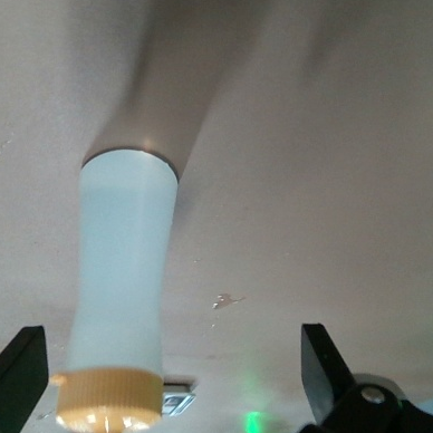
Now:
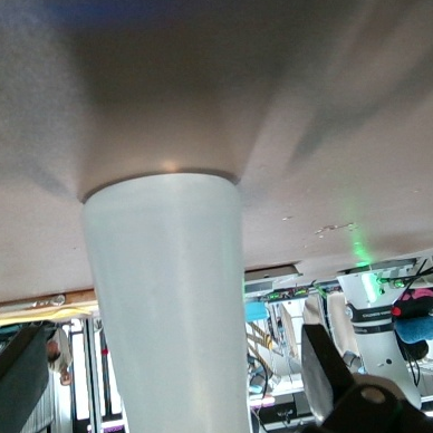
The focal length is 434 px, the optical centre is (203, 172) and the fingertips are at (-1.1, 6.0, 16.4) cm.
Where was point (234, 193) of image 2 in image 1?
[176, 187]
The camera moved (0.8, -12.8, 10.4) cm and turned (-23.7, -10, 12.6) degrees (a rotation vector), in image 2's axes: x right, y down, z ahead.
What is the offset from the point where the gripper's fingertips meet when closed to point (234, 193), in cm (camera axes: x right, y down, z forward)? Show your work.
Match in image 1: (176, 187)
Lens distortion: small
With the camera's turn undone = (176, 187) rotated by (23.7, 10, -12.6) degrees = (236, -3)
Shift in y = -3 - 193 = -196 px
Pixels from centre = -3 - 172 = -175 px
Depth = (focal length * move down - pixels from centre * move ahead) / shift = (434 * (-12.8) - (-175) * 10.4) / (-196) = (-5555.2 - (-1820)) / (-196) = -3735.2 / (-196) = 19.1 cm
Right of the camera = (x - centre x) * depth / focal length = (234 - 203) * 19.1 / 434 = 1.4 cm
Down from the camera = (y - centre y) * depth / focal length = (193 - 172) * 19.1 / 434 = 0.9 cm
Offset = (right, down, depth) - fingertips = (1.4, 0.9, 19.1) - (-1.1, 6.0, 16.4) = (2.5, -5.1, 2.7) cm
Would closing now pinch that exact spot? no
